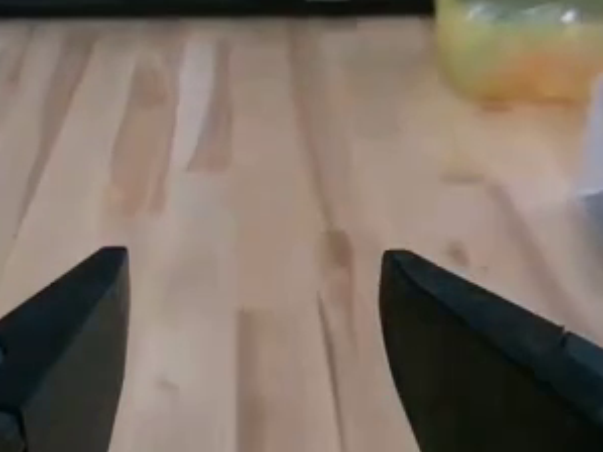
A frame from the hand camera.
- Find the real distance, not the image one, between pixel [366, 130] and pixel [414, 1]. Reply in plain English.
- My estimate is 0.248 metres.
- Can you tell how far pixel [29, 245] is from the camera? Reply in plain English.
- Roughly 0.368 metres from the viewpoint.
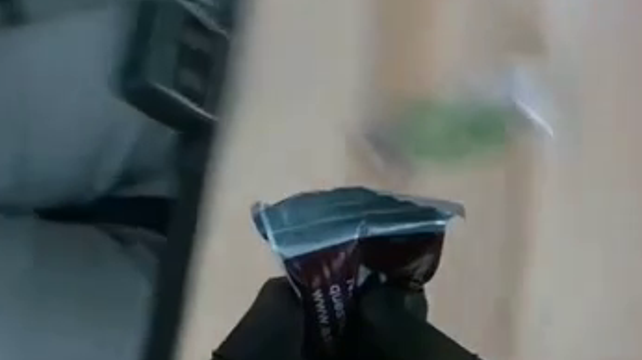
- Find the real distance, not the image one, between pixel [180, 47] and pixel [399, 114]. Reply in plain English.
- My estimate is 0.096 metres.
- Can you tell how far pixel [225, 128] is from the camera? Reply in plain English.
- Roughly 0.283 metres from the viewpoint.
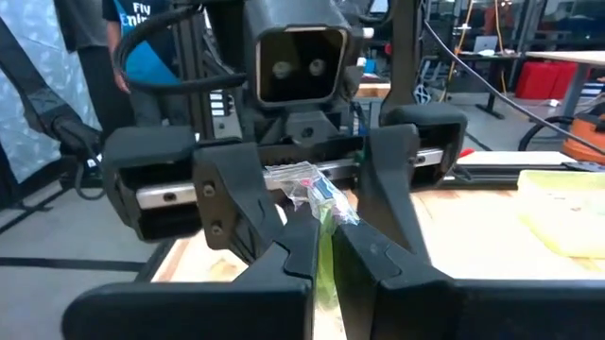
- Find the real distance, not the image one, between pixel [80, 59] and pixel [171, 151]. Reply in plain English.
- My estimate is 3.174 metres.
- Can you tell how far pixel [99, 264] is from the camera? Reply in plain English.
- Roughly 1.585 metres from the viewpoint.
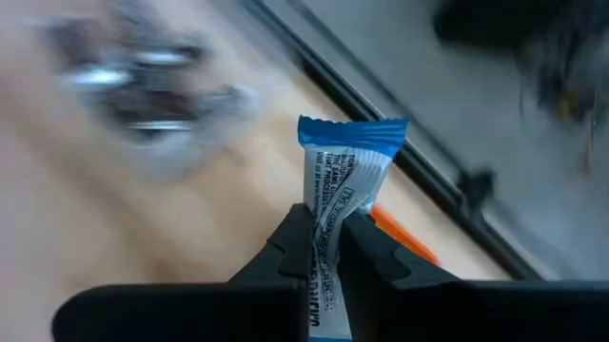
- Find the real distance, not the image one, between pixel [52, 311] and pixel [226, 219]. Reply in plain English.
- My estimate is 0.125 metres.
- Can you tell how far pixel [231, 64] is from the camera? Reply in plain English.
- Roughly 0.324 metres from the viewpoint.
